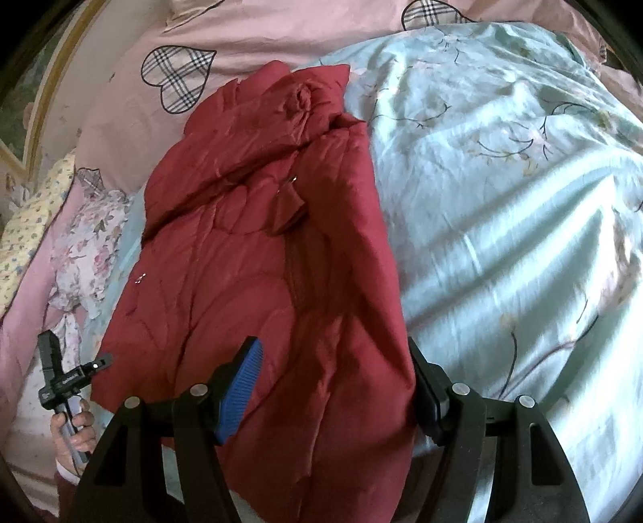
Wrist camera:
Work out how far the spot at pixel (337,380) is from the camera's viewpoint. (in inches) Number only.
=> 3.6
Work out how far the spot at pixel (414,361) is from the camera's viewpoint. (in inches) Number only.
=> 3.5
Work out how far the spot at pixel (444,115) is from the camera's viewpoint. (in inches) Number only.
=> 7.9
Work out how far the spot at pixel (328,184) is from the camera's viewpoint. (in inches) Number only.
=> 6.7
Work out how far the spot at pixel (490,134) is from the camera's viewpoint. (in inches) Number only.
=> 6.5
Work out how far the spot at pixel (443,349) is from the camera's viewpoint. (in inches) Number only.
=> 4.4
